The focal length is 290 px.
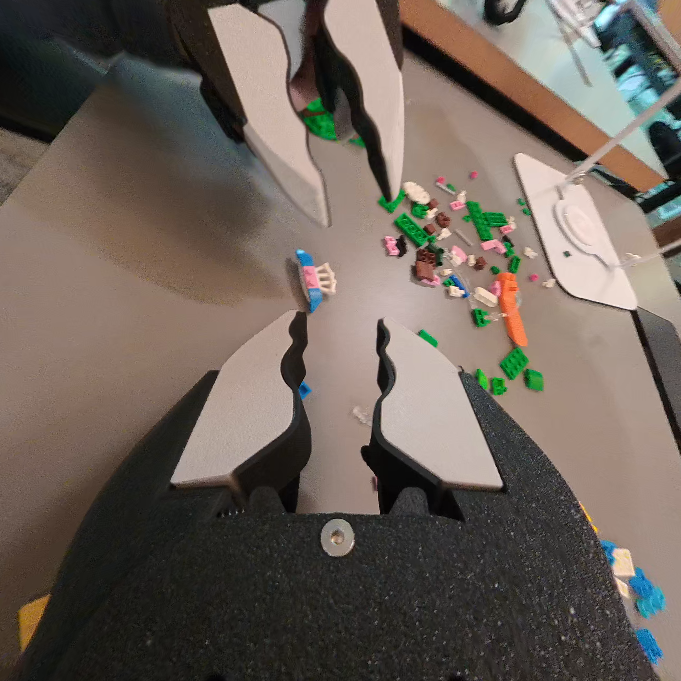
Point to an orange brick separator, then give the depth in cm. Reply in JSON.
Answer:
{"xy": [510, 309], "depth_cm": 26.3}

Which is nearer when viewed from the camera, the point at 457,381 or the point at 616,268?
the point at 457,381

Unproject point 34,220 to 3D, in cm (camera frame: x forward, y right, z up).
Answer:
(14.4, -15.4, 6.0)

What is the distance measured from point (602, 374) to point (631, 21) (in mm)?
3064

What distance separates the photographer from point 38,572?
0.345 feet

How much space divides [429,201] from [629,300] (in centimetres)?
32.2

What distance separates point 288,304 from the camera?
0.184 m

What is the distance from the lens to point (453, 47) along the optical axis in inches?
14.60

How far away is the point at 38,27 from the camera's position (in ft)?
0.541

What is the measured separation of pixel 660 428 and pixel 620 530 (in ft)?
0.489

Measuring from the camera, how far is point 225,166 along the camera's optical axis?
0.661 ft

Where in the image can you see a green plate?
(390, 202)

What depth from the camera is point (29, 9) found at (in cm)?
15.6

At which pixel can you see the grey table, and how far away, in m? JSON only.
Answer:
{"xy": [129, 294], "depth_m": 0.149}

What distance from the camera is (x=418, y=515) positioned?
0.172 feet

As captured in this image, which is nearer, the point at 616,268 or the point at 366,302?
the point at 366,302

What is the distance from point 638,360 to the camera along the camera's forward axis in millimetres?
336

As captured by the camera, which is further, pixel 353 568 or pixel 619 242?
pixel 619 242

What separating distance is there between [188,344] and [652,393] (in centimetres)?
47.0

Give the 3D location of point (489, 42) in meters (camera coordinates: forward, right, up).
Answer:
(0.365, 0.190, 0.381)
